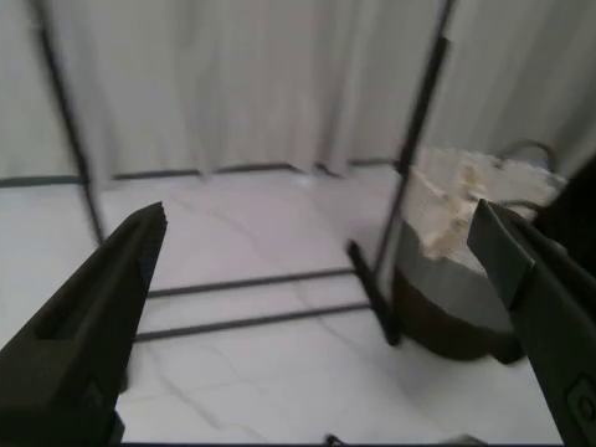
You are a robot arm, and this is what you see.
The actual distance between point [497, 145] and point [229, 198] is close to 1314 mm.
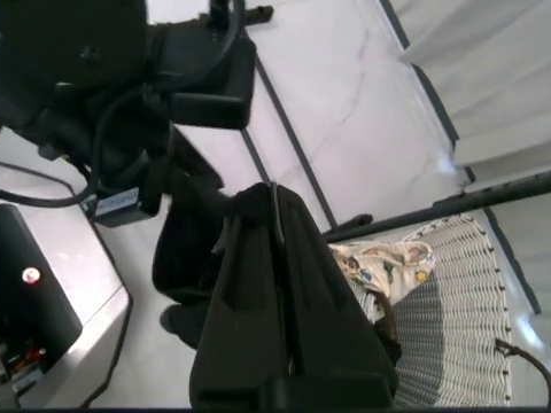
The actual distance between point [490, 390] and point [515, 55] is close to 992 mm.
